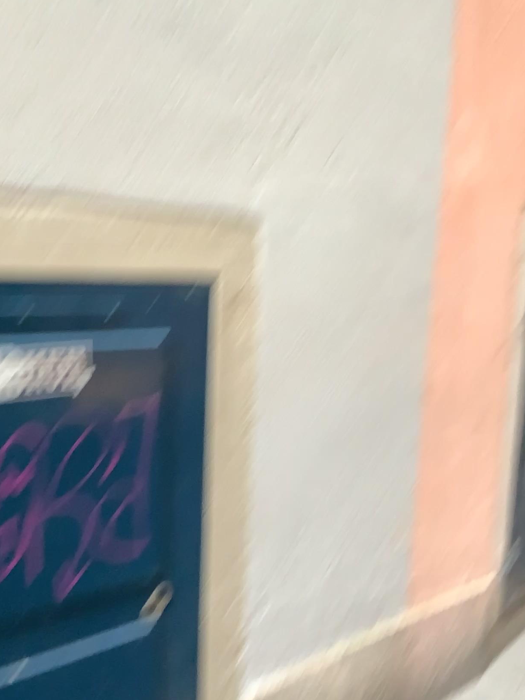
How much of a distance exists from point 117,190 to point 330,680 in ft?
4.30

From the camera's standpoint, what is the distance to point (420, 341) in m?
1.82

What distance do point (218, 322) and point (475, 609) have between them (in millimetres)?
1428

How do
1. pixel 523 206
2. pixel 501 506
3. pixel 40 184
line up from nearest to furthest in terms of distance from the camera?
pixel 40 184
pixel 523 206
pixel 501 506

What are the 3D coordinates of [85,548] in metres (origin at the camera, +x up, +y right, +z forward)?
(-0.36, -0.32, 1.24)

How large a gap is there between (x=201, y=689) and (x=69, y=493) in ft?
1.93

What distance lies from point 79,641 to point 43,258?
2.30 ft

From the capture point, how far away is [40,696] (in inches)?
48.2

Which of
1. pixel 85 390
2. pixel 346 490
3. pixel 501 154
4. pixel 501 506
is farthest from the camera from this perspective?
pixel 501 506

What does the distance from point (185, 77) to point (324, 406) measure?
769 mm

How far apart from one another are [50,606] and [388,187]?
1.17 metres

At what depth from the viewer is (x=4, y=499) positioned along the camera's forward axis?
3.74ft

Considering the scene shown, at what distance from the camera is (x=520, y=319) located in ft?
7.09

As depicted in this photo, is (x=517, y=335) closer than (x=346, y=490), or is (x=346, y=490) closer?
(x=346, y=490)

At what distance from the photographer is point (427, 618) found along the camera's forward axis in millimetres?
2014

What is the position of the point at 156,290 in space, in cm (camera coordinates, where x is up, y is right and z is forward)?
(11, -20, 129)

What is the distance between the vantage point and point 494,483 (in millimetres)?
2183

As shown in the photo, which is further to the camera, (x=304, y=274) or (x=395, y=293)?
(x=395, y=293)

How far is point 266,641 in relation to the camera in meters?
1.59

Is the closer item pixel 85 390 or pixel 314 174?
pixel 85 390

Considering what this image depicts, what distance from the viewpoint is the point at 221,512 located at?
1454 mm

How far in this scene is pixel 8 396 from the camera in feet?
3.68

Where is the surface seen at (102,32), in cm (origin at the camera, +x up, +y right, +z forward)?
(52, -26, 115)
